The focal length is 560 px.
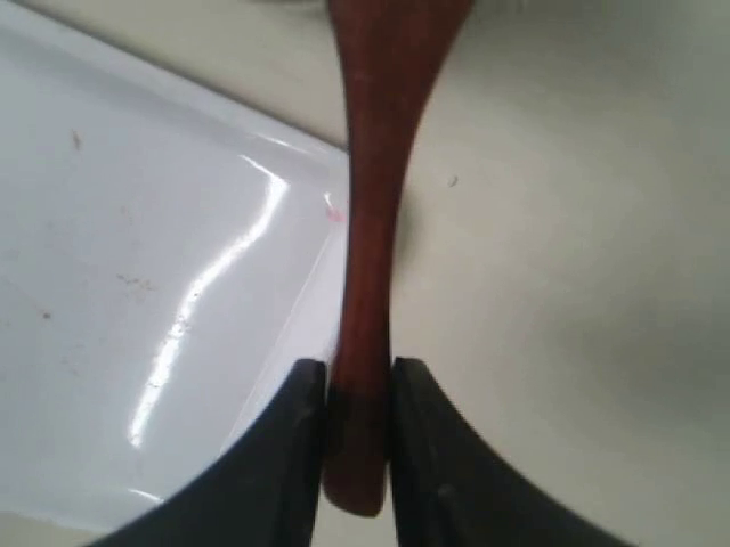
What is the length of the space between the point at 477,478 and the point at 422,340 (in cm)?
15.3

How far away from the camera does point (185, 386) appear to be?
0.223 metres

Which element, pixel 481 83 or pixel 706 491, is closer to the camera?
pixel 481 83

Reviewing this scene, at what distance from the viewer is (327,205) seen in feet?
0.642

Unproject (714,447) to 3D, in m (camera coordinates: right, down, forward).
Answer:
(0.169, 0.095, 0.273)

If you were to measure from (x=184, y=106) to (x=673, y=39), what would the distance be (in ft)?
0.521

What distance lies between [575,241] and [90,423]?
20.3 cm

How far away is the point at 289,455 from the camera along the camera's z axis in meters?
0.079

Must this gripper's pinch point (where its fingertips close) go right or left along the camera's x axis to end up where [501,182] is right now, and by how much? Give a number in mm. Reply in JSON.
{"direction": "right", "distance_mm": 50}

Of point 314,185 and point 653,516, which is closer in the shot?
point 314,185

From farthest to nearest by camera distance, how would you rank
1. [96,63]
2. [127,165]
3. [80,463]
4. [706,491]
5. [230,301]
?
1. [706,491]
2. [80,463]
3. [230,301]
4. [127,165]
5. [96,63]

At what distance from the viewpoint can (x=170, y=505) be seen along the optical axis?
0.220ft

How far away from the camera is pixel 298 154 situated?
7.17 inches

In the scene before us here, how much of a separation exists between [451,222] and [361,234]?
11.5 cm

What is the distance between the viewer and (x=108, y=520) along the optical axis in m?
0.247

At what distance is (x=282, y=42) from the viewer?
0.173 metres

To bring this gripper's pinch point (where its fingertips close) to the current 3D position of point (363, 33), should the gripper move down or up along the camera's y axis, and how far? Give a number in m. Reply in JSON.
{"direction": "up", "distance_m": 0.063}

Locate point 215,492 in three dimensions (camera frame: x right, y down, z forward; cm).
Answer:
(-1.8, 3.0, 6.9)

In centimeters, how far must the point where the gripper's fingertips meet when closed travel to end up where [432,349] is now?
11.4

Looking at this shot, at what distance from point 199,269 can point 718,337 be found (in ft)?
0.712

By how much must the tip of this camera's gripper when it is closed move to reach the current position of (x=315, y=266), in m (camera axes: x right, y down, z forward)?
(-0.017, -0.026, 0.085)

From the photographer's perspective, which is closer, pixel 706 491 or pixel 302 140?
pixel 302 140

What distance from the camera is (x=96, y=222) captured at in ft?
0.626

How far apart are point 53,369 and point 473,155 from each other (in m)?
0.174

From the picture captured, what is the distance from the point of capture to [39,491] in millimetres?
237

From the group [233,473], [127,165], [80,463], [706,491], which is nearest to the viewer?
[233,473]

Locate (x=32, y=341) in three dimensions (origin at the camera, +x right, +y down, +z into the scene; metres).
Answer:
(-0.121, 0.033, 0.207)
